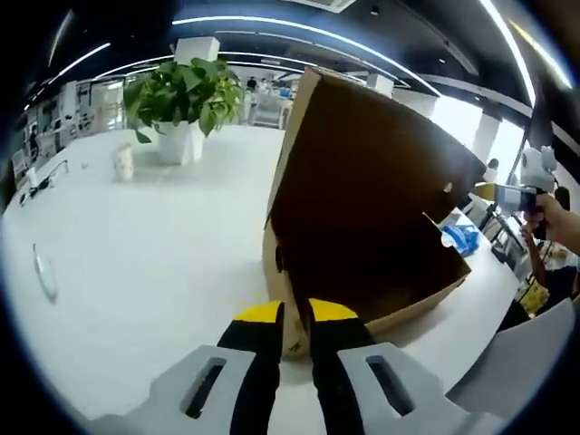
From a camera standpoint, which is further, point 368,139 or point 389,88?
point 389,88

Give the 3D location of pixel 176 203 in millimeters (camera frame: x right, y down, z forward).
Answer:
(-240, -24, 327)

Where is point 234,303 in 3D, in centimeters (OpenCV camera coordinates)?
(-7.6, 10.6, 20.6)

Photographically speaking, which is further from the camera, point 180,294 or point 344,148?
point 180,294

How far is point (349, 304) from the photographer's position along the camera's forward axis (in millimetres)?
218

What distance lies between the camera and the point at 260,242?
11.80 inches

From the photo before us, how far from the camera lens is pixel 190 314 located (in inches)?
6.98

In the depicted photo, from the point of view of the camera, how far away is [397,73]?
3.888 metres

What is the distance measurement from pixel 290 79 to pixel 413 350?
6877 millimetres

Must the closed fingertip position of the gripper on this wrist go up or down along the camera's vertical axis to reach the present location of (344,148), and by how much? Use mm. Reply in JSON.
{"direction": "up", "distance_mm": 113}

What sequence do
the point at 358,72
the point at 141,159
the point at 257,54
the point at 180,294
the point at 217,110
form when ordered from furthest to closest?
1. the point at 358,72
2. the point at 257,54
3. the point at 141,159
4. the point at 217,110
5. the point at 180,294

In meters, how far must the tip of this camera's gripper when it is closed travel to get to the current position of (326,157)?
0.117

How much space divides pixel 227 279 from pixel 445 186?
0.347 m

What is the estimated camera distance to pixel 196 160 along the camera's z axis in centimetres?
49.2

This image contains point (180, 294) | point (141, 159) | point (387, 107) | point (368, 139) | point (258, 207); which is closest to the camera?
point (387, 107)

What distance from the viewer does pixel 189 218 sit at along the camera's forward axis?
303 mm

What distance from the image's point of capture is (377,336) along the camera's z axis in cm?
19.6

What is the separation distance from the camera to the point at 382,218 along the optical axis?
0.261 meters

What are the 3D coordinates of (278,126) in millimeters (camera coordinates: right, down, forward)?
(-293, -1449, 2866)

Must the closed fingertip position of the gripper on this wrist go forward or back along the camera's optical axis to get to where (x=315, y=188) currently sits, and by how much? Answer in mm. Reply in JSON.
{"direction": "forward", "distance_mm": 73}

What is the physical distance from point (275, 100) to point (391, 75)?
14.212 feet

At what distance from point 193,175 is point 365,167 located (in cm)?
41.2

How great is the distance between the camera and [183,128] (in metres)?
0.387

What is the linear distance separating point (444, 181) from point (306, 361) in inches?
11.80

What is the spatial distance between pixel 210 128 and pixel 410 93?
6764 mm

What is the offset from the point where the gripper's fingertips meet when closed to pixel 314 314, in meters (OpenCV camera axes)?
(0.012, 0.002, -0.034)
